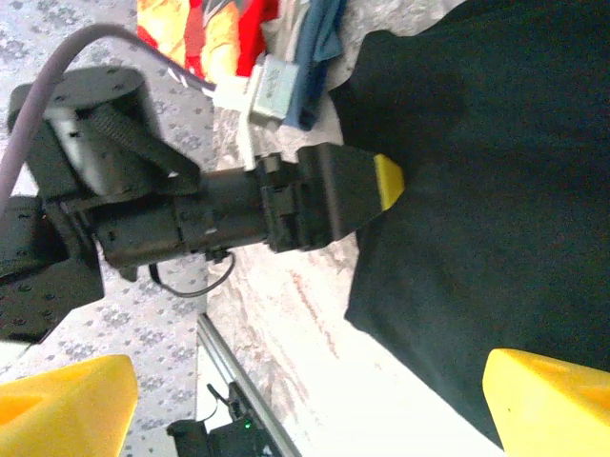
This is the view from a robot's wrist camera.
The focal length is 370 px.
Prompt: Need to know how much deeper the surface at [239, 331] is than the surface at [57, 221].
Response: about 0.410 meters

Prompt: Find the depth of the surface at [187, 39].
Response: about 0.365 meters

Prompt: Need to know if the surface at [397, 303] is further from the camera than the surface at [465, 165]. (yes/no)
Response: yes

Prompt: Q: distance between the surface at [300, 169] and the surface at [57, 221]?
Response: about 0.138 meters

Prompt: What is the depth value of the surface at [437, 34]?
Response: about 0.224 meters

